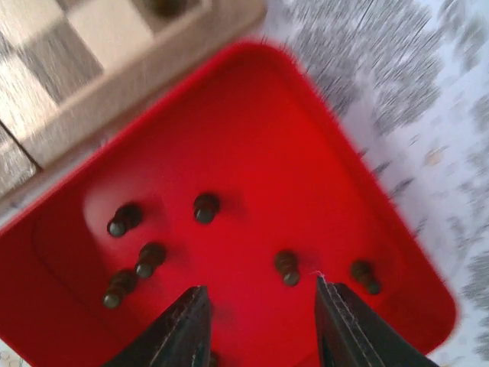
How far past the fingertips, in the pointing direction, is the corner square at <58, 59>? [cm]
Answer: 9.7 cm.
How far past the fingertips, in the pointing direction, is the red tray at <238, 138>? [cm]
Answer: 11.7 cm.
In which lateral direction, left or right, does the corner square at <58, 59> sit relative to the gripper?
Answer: Left.
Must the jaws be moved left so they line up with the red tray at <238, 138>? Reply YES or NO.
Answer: YES.
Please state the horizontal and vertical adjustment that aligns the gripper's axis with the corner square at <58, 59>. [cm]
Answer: Left by 10.6 cm, up by 6.0 cm.
